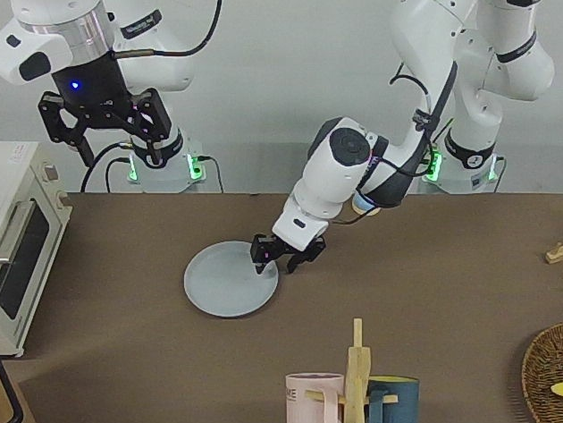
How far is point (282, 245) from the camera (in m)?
1.017
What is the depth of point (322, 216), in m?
0.917
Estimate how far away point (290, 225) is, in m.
0.907
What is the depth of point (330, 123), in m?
0.916
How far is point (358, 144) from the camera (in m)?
0.843
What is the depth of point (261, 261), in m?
1.046
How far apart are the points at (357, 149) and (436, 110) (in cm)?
16.1
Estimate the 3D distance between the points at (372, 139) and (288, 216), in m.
0.192
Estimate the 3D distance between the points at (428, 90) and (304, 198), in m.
0.262
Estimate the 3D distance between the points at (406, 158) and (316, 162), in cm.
16.5
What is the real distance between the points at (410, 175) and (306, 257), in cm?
27.6
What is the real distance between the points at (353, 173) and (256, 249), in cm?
26.2
